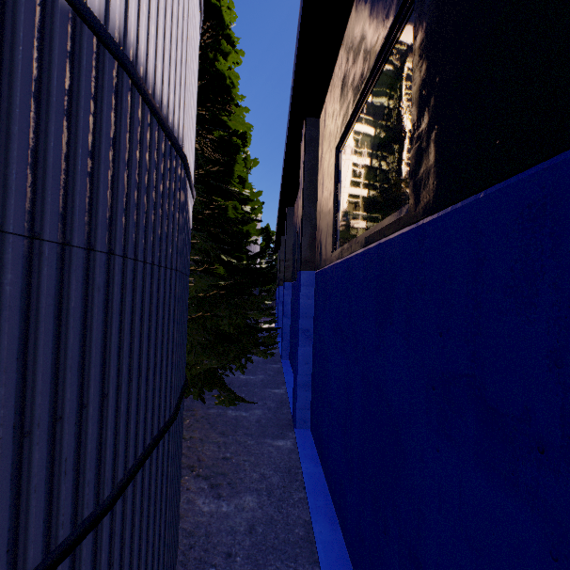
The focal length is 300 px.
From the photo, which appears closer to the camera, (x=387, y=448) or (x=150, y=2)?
(x=150, y=2)

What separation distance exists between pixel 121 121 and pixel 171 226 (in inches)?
49.8

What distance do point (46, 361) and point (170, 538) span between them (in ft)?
12.0

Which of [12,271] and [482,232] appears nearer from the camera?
[12,271]

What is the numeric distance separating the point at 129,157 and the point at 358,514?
17.7ft

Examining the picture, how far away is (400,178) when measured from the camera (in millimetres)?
3768

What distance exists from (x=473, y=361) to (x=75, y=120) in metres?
2.95

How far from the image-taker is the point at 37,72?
150 cm

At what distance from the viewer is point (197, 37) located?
493 centimetres

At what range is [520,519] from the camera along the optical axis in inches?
65.4

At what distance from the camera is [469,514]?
2.07m

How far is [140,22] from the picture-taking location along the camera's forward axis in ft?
7.84

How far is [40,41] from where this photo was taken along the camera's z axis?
152cm

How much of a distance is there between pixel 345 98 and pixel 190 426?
32.7 ft

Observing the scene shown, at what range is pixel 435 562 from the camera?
96.9 inches

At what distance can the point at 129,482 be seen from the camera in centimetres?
234

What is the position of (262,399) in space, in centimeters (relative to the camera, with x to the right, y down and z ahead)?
(-89, 466, 1221)

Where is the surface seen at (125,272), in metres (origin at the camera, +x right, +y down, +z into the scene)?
(-1.19, -0.09, 2.27)

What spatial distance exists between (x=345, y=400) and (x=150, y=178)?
4.69 metres

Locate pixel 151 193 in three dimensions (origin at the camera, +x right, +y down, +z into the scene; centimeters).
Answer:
(-119, -82, 272)

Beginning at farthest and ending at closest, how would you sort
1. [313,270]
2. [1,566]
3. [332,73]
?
[313,270]
[332,73]
[1,566]

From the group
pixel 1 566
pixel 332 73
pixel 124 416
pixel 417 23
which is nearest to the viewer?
pixel 1 566
